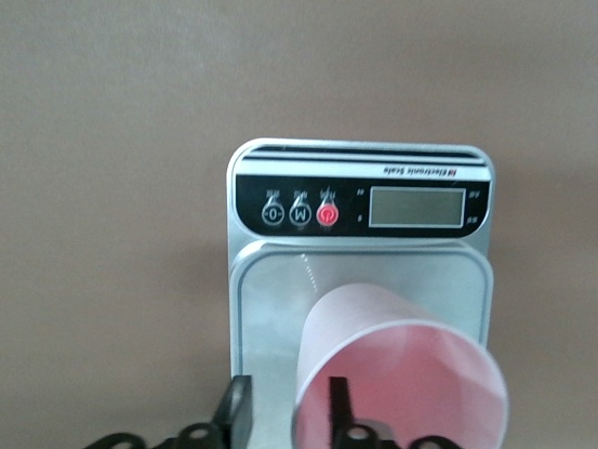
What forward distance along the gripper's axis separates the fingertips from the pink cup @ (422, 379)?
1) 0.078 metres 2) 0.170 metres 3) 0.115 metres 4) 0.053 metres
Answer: 4) 0.053 metres
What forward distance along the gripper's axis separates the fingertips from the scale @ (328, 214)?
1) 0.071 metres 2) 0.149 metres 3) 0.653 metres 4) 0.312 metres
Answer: 1) 0.071 metres
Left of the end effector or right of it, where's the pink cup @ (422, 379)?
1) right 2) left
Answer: 1) right
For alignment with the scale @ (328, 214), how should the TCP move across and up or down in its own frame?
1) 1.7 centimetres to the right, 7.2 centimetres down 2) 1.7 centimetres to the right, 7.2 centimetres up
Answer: 2) 1.7 centimetres to the right, 7.2 centimetres up
